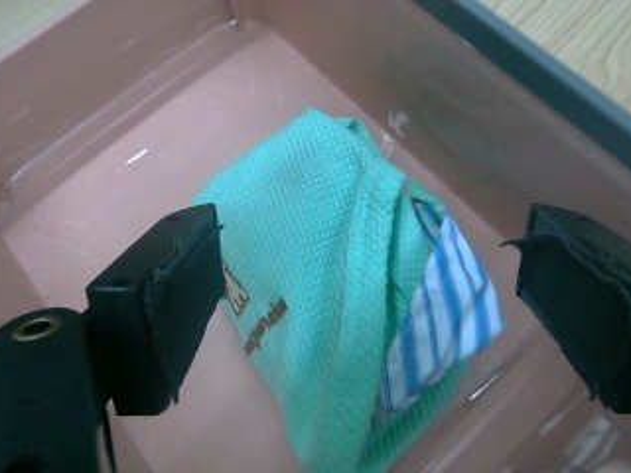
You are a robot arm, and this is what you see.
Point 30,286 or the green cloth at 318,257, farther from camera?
I'd go with point 30,286.

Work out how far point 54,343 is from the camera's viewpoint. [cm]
6.7cm.

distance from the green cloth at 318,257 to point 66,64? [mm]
Straight line: 153mm.

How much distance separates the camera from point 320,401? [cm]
Close to 13.3cm.

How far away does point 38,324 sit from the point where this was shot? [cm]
Maybe 7.2cm.

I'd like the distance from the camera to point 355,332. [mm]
I'd say 131mm.

